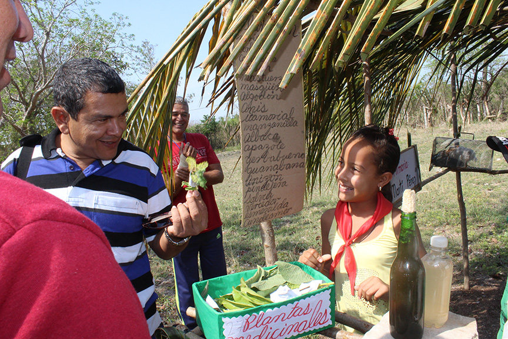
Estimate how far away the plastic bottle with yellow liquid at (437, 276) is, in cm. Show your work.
Endpoints: (436, 235), (440, 327)
Physical size ≈ 27.2 cm
Apparent size = √((440 - 436)² + (327 - 235)²) = 92 px
Focal length ≈ 340 px
Depth = focal length · physical size / apparent size = 340 · 27.2 / 92 = 100.5 cm
